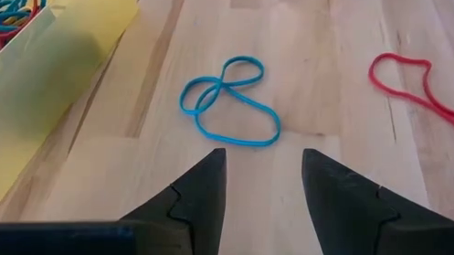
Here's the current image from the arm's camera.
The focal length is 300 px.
How far must the end effector move forward until its tips are level with the translucent yellow bin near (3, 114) (inches)?
About 2.1 in.
With respect to the gripper, is the translucent yellow bin located on the left or on the right?
Left.
